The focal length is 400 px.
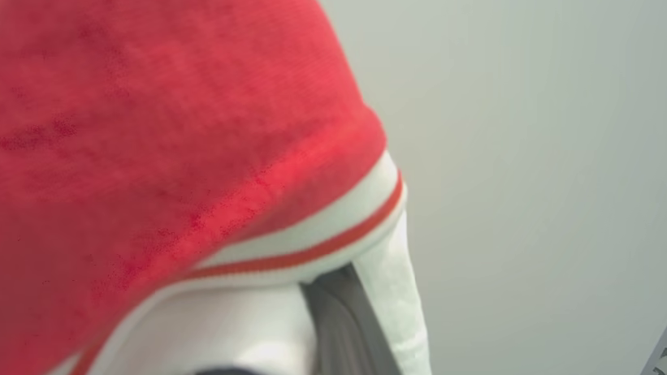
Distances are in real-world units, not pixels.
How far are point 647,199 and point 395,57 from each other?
13.67 inches

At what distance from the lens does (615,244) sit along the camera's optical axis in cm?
52.5

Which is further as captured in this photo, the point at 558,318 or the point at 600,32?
the point at 558,318

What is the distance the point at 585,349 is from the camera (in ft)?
1.800

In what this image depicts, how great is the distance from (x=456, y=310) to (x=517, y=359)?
0.332 feet

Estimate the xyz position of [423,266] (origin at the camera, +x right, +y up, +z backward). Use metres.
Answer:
(0.123, -0.109, -0.568)

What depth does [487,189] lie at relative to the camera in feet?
1.771

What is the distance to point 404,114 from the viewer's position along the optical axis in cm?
54.0

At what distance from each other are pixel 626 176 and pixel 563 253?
11.7cm

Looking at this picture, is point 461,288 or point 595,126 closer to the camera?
point 595,126

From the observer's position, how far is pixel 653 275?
52.3 cm

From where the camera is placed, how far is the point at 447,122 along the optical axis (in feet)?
1.752

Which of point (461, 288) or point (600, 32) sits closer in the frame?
point (600, 32)

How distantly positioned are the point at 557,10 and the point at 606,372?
459mm

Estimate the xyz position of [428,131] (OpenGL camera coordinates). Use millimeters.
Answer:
(123, 73, -539)

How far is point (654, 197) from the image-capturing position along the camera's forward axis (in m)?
0.510

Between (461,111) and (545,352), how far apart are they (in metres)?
0.337

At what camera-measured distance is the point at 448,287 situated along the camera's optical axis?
56.8 cm

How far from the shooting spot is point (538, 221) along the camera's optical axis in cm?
53.6

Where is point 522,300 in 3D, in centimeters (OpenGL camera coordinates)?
(24.6, -14.9, -55.3)

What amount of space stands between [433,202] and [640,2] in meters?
0.324
